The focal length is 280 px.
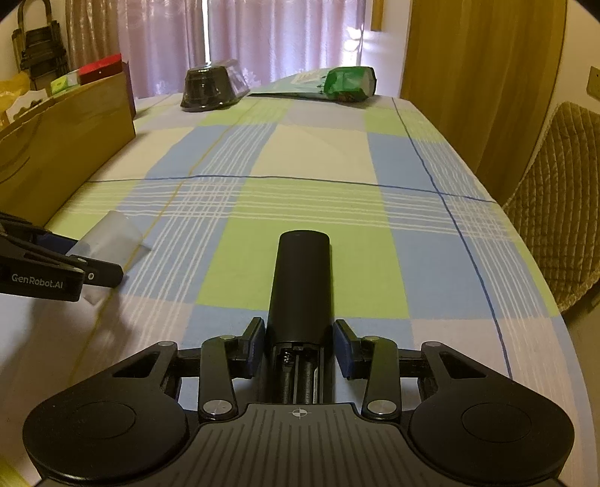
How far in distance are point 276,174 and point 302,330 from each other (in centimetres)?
21.7

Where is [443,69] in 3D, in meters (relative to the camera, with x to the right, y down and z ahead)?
(0.364, -0.479, 0.516)

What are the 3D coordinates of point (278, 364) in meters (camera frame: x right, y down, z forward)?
(-0.009, 0.048, 0.121)

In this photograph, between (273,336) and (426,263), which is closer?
(273,336)

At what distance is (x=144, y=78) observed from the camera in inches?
47.56

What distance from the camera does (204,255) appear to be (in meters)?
0.215

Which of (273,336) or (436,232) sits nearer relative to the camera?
(273,336)

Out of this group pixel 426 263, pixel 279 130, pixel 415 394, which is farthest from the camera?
pixel 279 130

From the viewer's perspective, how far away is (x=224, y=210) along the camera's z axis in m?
0.257

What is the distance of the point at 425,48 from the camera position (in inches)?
19.23

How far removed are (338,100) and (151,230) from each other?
1.567 feet

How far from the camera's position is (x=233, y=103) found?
1.659 feet

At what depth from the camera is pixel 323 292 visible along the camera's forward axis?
154 mm

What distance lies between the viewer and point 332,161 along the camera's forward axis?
0.330 m

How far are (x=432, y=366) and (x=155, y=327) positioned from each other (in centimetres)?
16.6

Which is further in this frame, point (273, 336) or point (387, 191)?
point (387, 191)

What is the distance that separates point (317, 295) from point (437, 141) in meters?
0.410

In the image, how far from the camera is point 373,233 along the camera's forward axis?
237mm

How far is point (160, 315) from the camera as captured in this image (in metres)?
0.173

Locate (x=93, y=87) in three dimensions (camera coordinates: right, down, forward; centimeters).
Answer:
(-29.6, -24.8, 26.5)

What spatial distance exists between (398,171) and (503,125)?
61.7 cm

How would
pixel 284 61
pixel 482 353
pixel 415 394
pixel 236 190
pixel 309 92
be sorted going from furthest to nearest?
pixel 284 61
pixel 309 92
pixel 236 190
pixel 482 353
pixel 415 394

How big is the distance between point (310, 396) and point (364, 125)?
441mm
